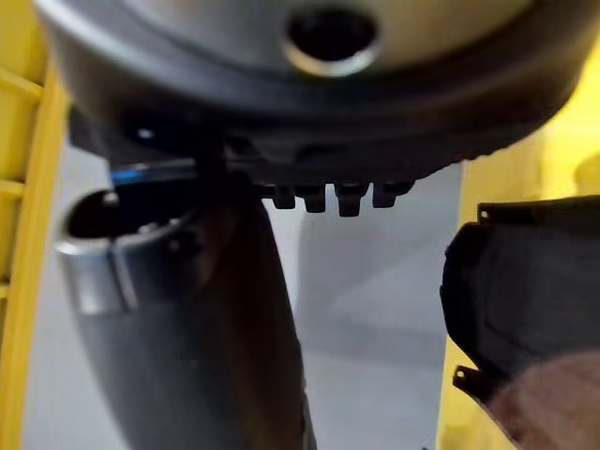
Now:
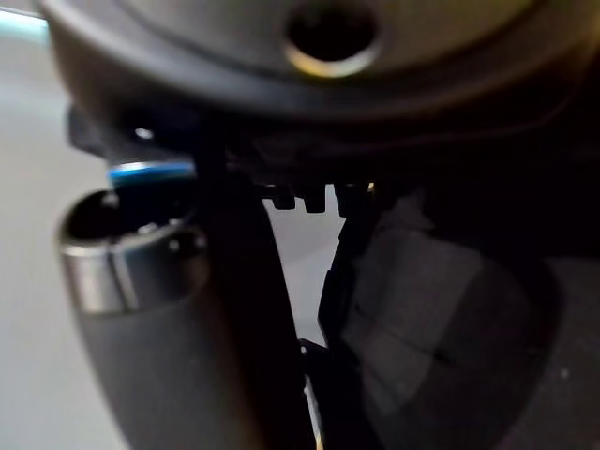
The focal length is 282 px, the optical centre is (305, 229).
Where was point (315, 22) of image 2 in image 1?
on the gripper
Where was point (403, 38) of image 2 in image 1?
on the gripper
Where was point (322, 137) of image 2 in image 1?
on the gripper
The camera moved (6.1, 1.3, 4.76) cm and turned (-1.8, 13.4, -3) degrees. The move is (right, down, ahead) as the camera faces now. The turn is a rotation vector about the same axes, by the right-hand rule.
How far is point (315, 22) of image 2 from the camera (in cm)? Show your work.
In image 1: it moves with the camera, so can't triangulate
Depth by eye ≈ 3.8 cm
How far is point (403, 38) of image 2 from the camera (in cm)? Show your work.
In image 1: it moves with the camera, so can't triangulate
Depth by eye ≈ 3.9 cm
